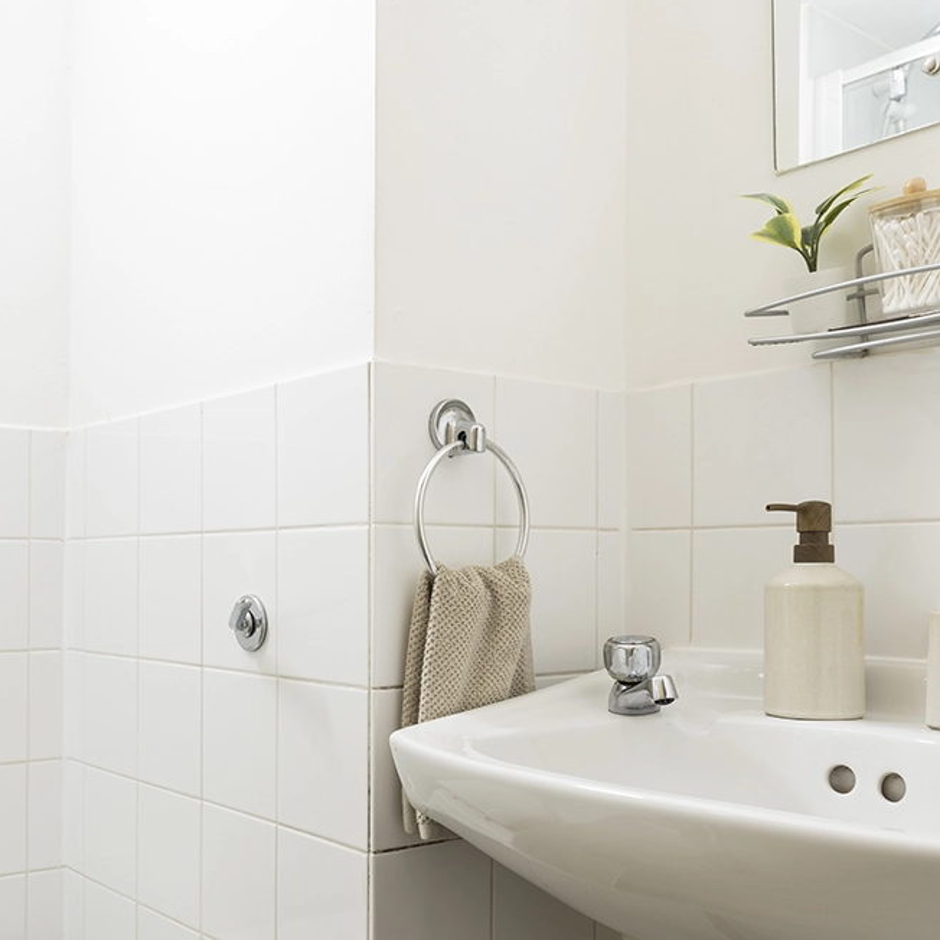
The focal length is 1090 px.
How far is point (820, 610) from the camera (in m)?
1.010
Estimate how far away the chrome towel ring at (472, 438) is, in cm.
112.0
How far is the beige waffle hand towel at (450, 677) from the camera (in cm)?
108.2
